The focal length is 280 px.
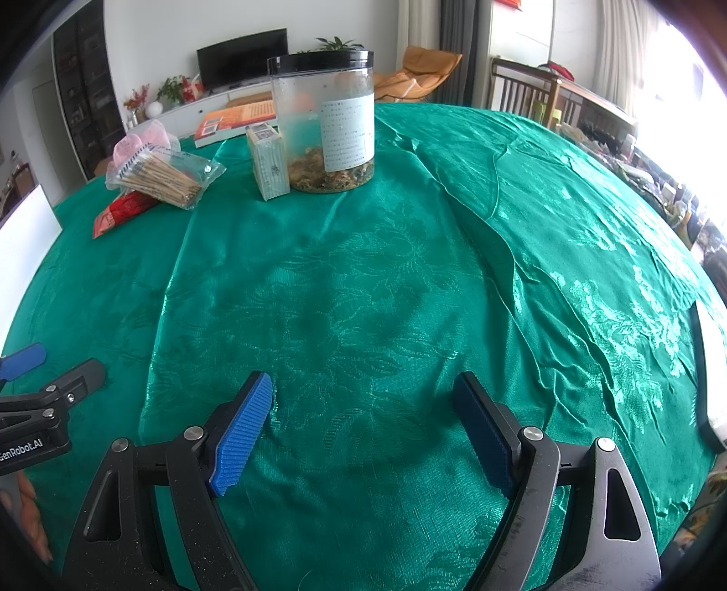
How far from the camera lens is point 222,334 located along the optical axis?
0.244 m

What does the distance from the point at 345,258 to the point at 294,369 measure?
13.6cm

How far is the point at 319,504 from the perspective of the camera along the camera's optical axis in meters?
0.154

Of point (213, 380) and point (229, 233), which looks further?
point (229, 233)

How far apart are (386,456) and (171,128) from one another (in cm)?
353.4

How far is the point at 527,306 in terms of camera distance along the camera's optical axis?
0.853 ft

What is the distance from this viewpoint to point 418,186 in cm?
40.5

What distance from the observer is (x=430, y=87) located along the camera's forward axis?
1.740 m

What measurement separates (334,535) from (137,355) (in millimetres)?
253

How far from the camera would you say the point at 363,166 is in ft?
1.288

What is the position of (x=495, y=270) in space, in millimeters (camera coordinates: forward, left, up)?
(291, -147, 29)

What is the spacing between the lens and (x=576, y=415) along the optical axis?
7.20 inches

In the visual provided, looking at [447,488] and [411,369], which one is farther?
[411,369]

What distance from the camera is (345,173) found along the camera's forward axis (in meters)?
0.383

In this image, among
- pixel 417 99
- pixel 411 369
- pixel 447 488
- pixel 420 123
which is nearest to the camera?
pixel 447 488

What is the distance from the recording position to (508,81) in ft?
5.422

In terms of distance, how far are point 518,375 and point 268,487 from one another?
22.0cm

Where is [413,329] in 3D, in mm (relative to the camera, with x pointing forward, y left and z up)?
(248, -44, -30)

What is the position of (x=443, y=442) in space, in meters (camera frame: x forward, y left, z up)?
(0.184, -0.059, -0.109)

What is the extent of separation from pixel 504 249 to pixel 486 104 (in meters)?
2.566

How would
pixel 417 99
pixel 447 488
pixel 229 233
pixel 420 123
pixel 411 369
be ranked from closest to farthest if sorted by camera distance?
pixel 447 488, pixel 411 369, pixel 229 233, pixel 420 123, pixel 417 99

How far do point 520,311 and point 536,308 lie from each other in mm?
24
